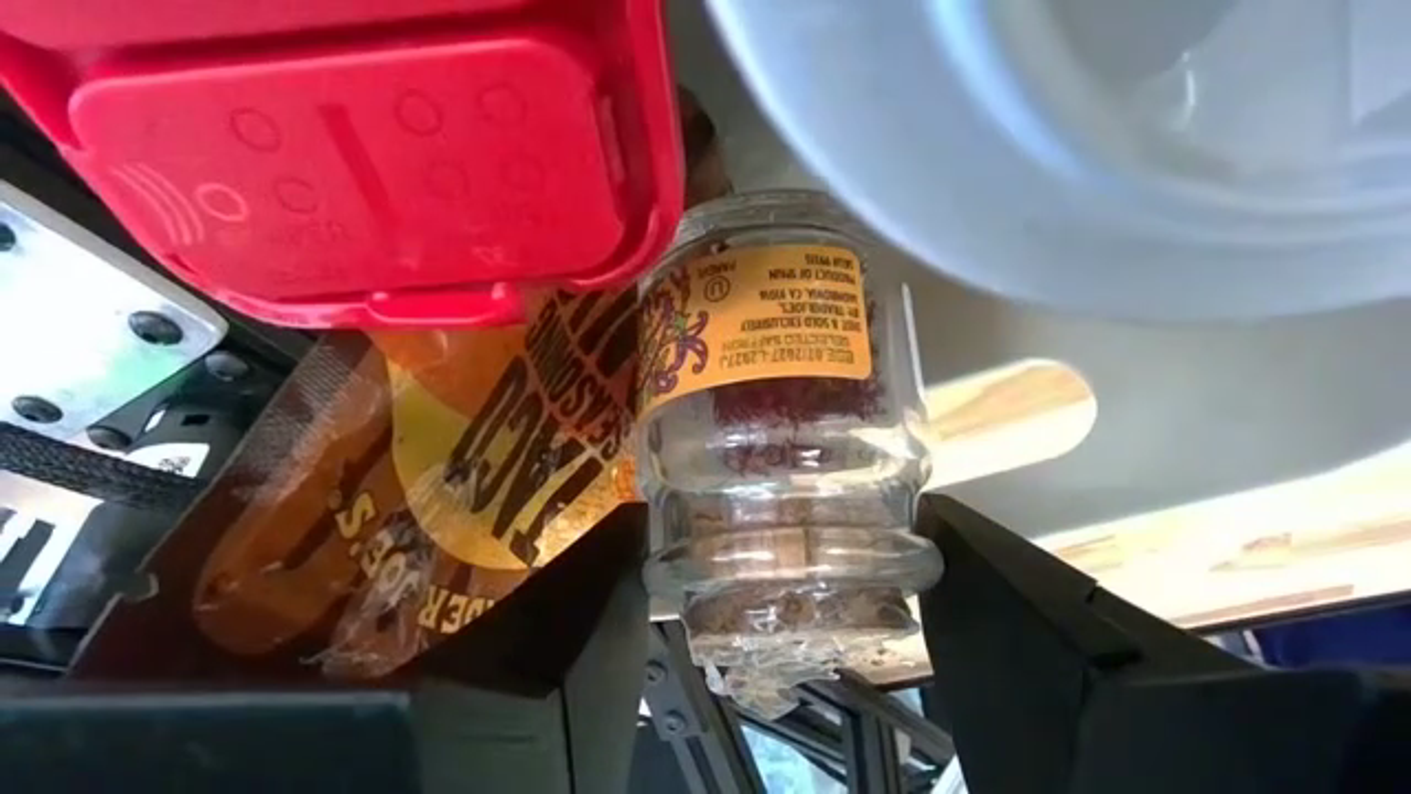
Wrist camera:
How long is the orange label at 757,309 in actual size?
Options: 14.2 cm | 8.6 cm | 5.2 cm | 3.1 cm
3.1 cm
